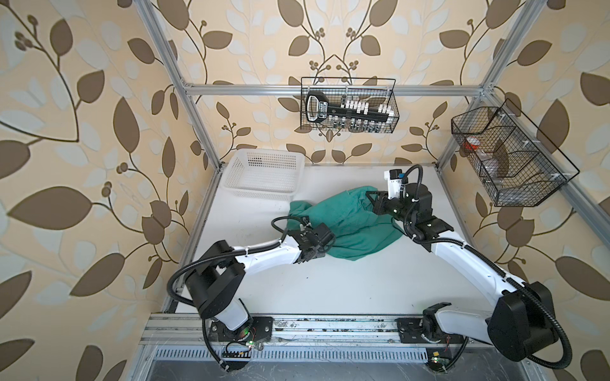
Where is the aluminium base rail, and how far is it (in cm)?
(174, 338), 75.1 cm
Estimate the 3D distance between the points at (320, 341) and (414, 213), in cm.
50.0
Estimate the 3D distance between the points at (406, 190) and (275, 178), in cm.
69.5
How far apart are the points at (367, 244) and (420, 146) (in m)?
0.601
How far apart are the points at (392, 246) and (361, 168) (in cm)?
44.5
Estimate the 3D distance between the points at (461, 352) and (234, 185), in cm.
104.6
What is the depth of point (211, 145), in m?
1.166
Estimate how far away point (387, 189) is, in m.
0.723
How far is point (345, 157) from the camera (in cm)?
123.6
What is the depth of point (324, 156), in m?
1.229
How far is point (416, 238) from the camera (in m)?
0.612
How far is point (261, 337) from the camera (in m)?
0.738
